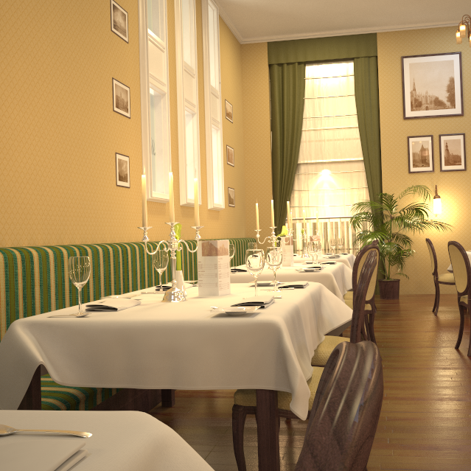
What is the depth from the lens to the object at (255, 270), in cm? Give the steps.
Edges: (258, 249), (254, 297)
True span across the view ≈ 21.5 cm
Span in pixels = sqrt((258 - 254)^2 + (297 - 249)^2) = 48 px
Focal length ≈ 650 px
Distance from the camera = focal length * true span / span in pixels = 650 * 21.5 / 48 = 291.1 cm
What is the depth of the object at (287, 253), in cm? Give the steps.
Edges: (286, 236), (288, 266)
True span across the view ≈ 28.5 cm
Span in pixels = sqrt((288 - 286)^2 + (266 - 236)^2) = 30 px
Distance from the camera = focal length * true span / span in pixels = 650 * 28.5 / 30 = 617.5 cm
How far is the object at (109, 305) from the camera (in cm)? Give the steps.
Edges: (85, 304), (140, 303)
True span across the view ≈ 23.7 cm
Span in pixels = sqrt((140 - 85)^2 + (304 - 303)^2) = 55 px
Distance from the camera = focal length * true span / span in pixels = 650 * 23.7 / 55 = 280.1 cm
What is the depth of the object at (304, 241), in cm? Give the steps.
Edges: (304, 228), (305, 254)
True span across the view ≈ 34.7 cm
Span in pixels = sqrt((305 - 304)^2 + (254 - 228)^2) = 26 px
Distance from the camera = focal length * true span / span in pixels = 650 * 34.7 / 26 = 867.5 cm
